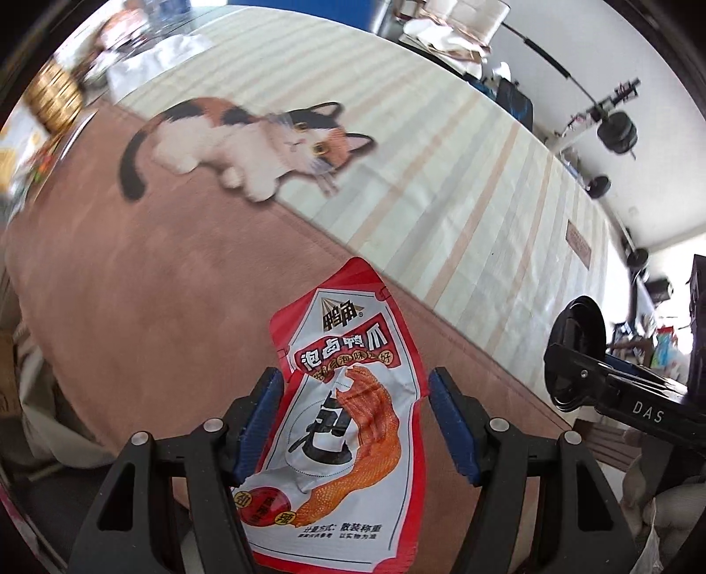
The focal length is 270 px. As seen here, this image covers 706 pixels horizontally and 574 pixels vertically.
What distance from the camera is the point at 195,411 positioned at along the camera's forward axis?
22.7 cm

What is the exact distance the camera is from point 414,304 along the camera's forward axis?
0.976ft

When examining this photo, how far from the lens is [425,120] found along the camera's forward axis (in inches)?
14.29

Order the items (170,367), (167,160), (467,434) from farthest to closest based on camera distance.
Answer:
(167,160) > (170,367) > (467,434)

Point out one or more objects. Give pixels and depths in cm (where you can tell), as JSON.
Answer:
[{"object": "lid", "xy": [578, 345]}, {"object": "printed cat", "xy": [265, 137], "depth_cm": 29.9}, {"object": "red-and-white snack wrapper", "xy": [349, 424]}]

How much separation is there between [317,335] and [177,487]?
256 millimetres

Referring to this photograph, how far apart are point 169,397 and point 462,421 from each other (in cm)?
28.0

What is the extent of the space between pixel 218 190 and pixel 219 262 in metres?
0.091

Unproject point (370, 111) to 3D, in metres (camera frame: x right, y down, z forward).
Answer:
(0.023, -0.283, 0.343)

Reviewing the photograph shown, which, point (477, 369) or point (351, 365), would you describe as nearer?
point (351, 365)

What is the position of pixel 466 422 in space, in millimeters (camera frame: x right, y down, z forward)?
(36, 40, 76)

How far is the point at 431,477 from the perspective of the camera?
264mm

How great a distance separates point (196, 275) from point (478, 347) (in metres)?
0.334

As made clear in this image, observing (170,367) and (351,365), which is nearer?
(351,365)

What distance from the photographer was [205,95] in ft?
0.971

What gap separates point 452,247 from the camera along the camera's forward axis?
323 millimetres

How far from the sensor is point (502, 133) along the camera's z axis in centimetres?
40.7

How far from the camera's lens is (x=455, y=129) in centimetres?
37.4
